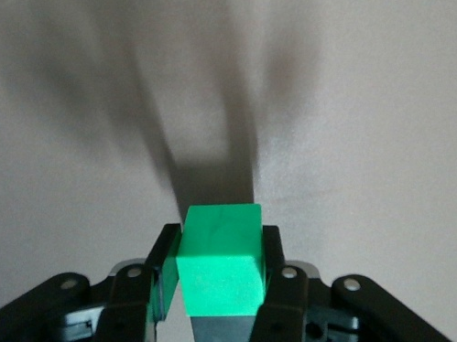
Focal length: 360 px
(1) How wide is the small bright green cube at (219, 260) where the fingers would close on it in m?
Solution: 0.03 metres
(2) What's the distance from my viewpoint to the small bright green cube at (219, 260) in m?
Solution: 0.13 metres
